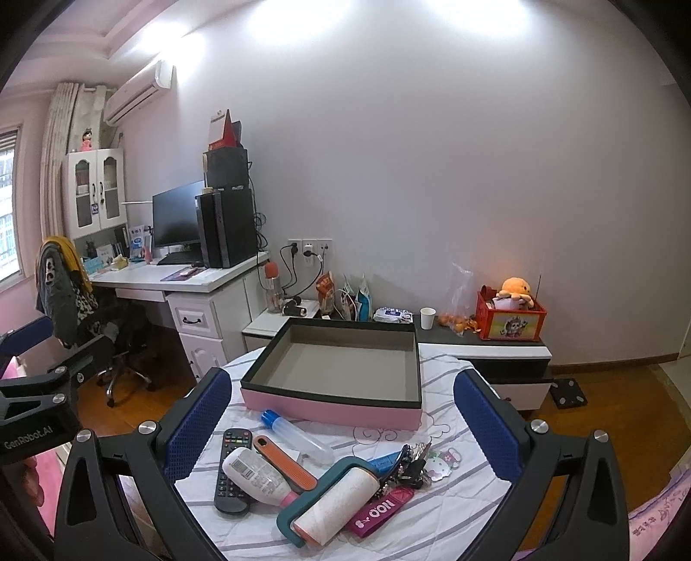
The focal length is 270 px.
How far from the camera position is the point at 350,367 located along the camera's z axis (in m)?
0.503

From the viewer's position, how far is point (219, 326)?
3.468ft

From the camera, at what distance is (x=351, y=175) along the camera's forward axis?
1.190m

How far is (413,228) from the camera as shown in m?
1.204

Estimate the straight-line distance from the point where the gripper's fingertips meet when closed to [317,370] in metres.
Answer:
0.382

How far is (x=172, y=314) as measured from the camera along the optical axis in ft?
3.550

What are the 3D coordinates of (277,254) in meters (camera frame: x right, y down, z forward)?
(-0.347, -0.225, 1.437)

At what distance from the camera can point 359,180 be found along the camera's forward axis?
46.92 inches

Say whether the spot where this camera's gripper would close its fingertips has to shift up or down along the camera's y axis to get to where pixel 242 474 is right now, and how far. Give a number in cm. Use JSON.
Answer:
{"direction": "down", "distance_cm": 16.8}

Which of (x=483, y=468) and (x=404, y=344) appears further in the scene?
(x=404, y=344)

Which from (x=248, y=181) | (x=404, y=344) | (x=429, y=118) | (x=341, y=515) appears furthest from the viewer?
(x=248, y=181)

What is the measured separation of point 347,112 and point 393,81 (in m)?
0.287

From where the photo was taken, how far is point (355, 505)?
0.215 m

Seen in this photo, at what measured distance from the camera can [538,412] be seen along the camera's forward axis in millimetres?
1027

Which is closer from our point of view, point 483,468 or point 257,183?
point 483,468

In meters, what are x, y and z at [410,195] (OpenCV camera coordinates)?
(0.325, -0.467, 1.156)

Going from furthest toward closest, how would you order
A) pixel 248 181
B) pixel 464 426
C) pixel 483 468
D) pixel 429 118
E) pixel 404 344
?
pixel 248 181 > pixel 429 118 > pixel 404 344 > pixel 464 426 > pixel 483 468

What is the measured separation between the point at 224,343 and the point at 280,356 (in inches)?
27.47

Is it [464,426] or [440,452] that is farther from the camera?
[464,426]

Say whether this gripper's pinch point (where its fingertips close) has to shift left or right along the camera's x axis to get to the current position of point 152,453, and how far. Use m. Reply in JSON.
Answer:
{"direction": "left", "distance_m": 0.054}

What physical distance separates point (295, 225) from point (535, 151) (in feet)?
4.322

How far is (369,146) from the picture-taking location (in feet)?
3.656

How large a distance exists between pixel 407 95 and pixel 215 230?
1111mm

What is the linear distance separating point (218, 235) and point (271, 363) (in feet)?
2.841

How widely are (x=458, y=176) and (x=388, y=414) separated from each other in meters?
1.116

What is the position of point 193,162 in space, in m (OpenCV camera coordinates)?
(-0.934, -0.847, 1.346)

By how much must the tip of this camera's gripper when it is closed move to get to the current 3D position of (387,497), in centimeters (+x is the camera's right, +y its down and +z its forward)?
(5.4, 20.1, 11.3)
